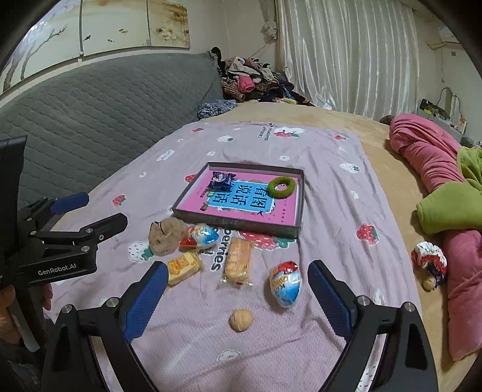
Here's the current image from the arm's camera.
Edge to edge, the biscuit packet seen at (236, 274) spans 4 cm.
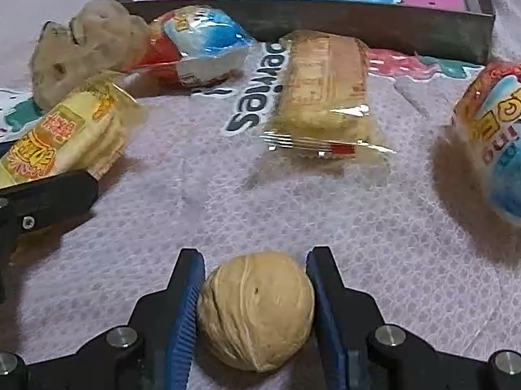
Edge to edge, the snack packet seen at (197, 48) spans 6 cm.
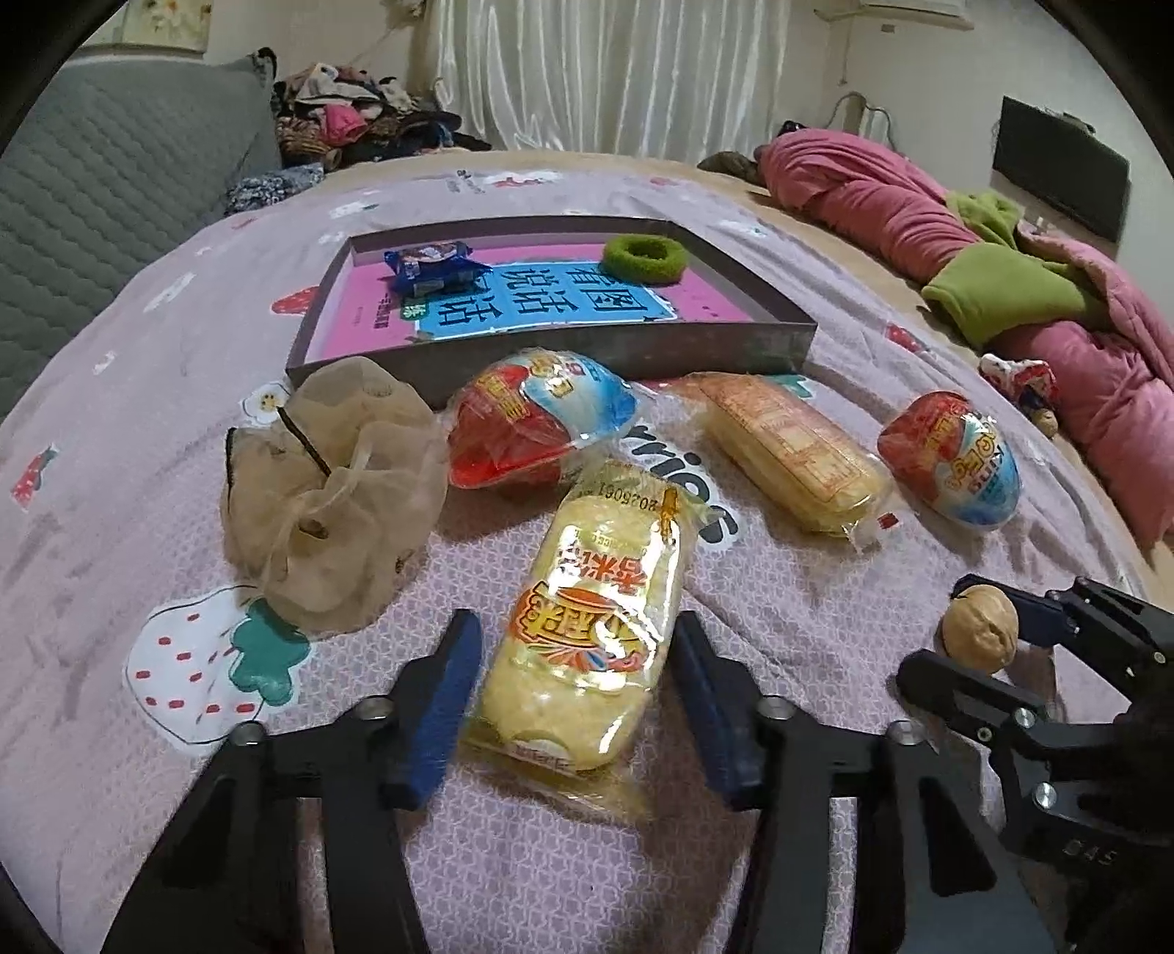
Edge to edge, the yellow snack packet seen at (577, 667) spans 4 cm.
